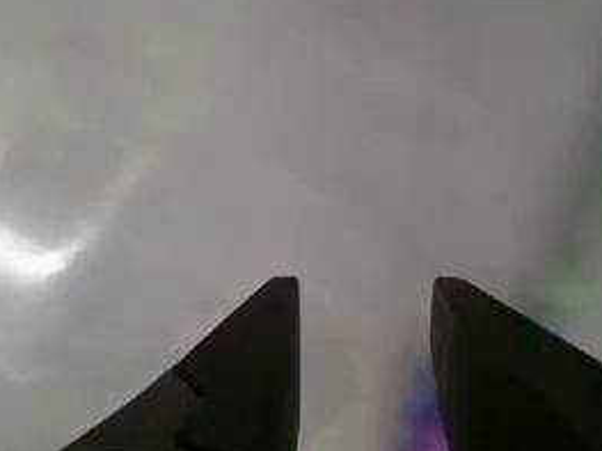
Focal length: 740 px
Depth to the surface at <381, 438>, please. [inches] Roughly 7.9 inches
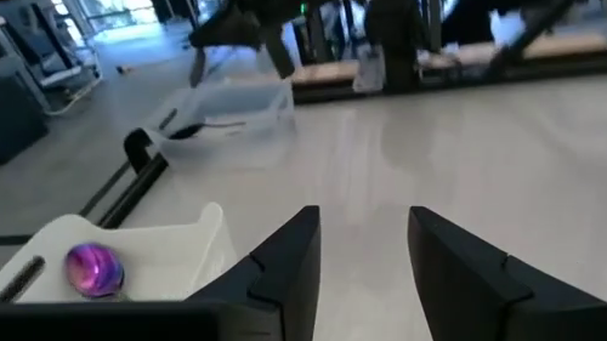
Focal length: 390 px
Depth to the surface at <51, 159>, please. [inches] Roughly 109.5 inches
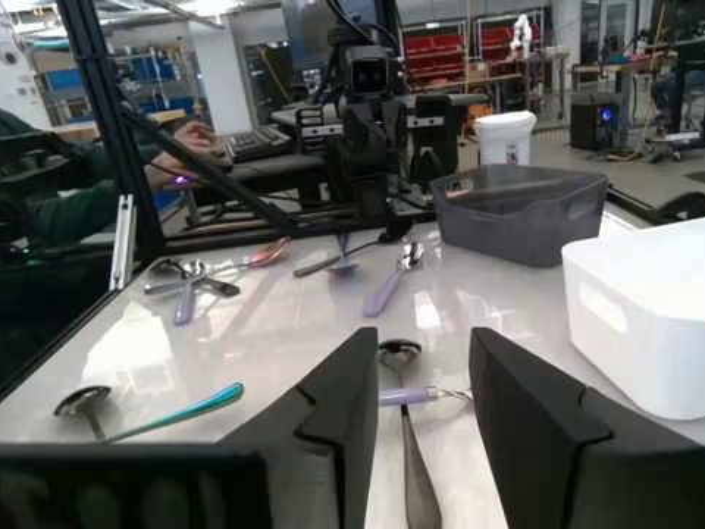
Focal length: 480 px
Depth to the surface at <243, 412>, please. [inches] Roughly 14.8 inches
